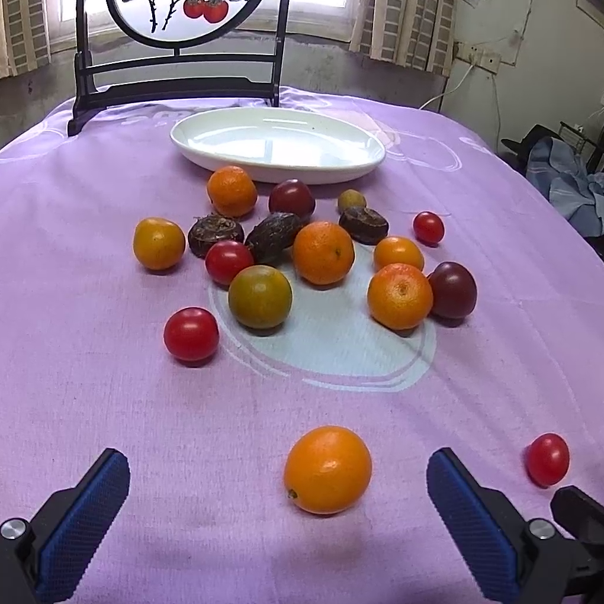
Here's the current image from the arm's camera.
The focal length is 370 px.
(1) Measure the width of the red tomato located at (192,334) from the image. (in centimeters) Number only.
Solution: 3.0
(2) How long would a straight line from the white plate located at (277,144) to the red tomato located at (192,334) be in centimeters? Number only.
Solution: 34.2
